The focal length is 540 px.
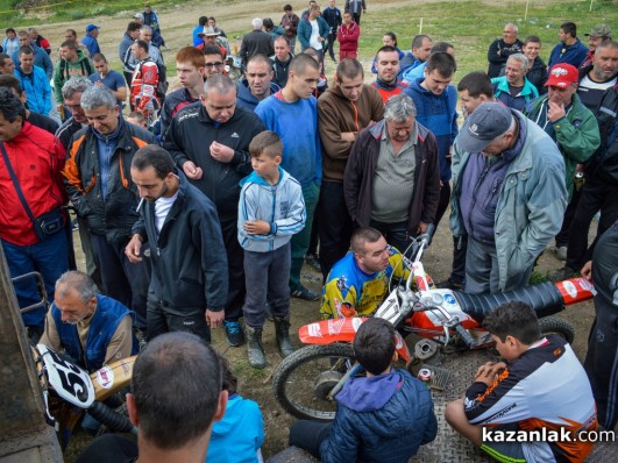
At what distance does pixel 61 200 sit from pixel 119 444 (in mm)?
2941

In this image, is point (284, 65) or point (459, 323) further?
point (284, 65)

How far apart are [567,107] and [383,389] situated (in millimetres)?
3513

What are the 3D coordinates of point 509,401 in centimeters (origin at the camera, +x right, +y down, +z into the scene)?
(117, 100, 316)

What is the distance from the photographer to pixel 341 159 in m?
5.05

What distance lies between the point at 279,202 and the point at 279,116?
0.98 meters

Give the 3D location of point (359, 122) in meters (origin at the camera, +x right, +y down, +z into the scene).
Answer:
(0.48, -1.04, 5.16)

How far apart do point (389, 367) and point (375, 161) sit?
7.07 feet

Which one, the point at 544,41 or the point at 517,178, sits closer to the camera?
the point at 517,178

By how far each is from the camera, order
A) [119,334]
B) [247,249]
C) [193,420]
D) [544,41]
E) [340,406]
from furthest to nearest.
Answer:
[544,41] > [247,249] > [119,334] > [340,406] > [193,420]

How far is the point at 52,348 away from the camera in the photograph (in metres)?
3.65

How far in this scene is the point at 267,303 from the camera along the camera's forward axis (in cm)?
475

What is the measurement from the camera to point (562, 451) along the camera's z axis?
3.21 meters

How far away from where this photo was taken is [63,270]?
486 centimetres

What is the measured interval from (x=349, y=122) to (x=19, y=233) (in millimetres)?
3068

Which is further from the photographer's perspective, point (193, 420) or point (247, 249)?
point (247, 249)

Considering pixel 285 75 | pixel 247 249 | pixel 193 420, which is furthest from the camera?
pixel 285 75

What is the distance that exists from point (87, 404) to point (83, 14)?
29.5m

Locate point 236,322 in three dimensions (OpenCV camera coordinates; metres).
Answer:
(-0.66, 0.84, 4.94)

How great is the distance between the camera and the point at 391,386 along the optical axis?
9.47 ft

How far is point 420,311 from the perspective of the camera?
384cm

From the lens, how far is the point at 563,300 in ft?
13.0

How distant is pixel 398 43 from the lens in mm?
18202
